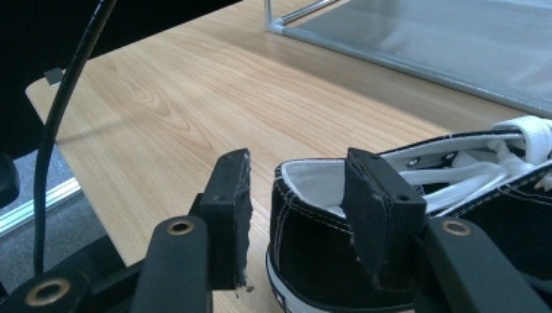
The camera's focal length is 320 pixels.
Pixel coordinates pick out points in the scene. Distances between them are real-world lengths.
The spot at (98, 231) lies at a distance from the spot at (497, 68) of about 105.5 cm.
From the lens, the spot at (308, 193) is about 13.5 cm away.
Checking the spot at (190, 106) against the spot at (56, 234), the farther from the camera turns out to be the spot at (56, 234).
